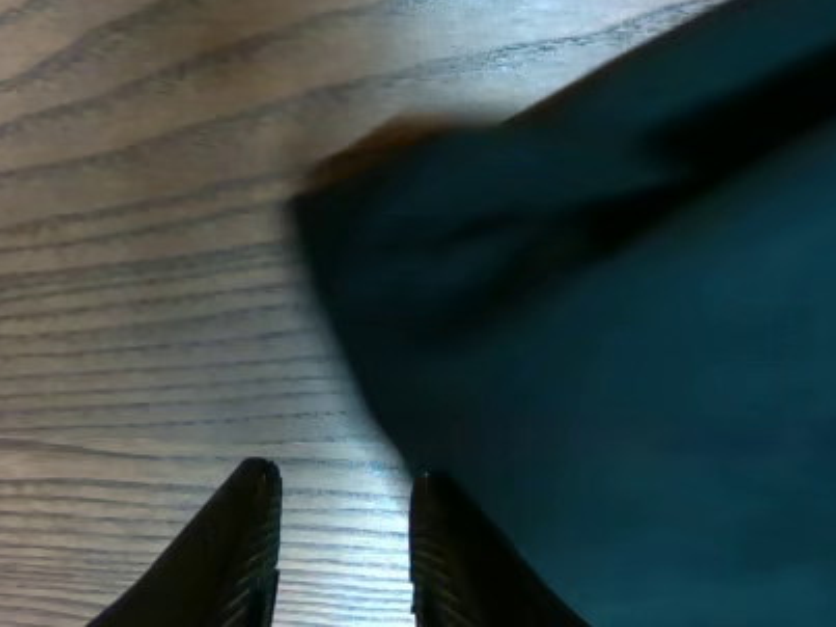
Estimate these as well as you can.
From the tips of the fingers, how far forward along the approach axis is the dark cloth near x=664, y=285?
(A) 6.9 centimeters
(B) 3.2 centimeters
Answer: (A) 6.9 centimeters
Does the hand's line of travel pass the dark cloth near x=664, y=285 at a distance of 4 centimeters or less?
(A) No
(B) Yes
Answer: (A) No
